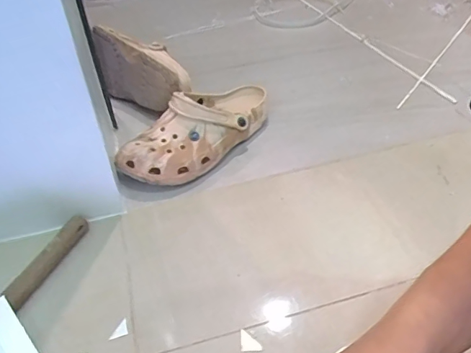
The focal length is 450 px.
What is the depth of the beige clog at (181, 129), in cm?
73.7
